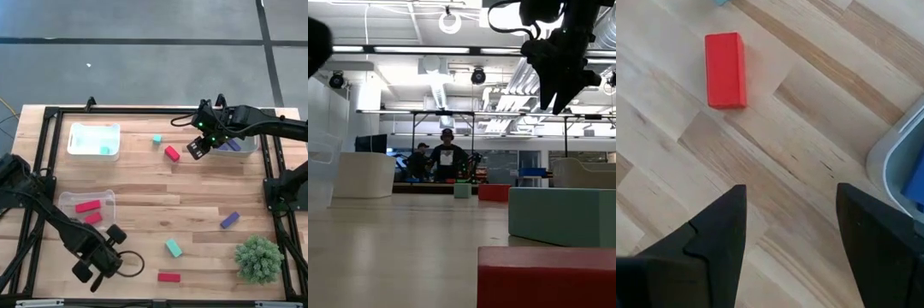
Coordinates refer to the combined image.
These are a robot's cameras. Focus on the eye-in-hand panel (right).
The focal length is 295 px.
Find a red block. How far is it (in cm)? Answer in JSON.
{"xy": [723, 69], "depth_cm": 24.7}
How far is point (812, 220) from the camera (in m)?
0.272
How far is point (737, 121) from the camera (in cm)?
27.8
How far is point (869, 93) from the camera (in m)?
0.270
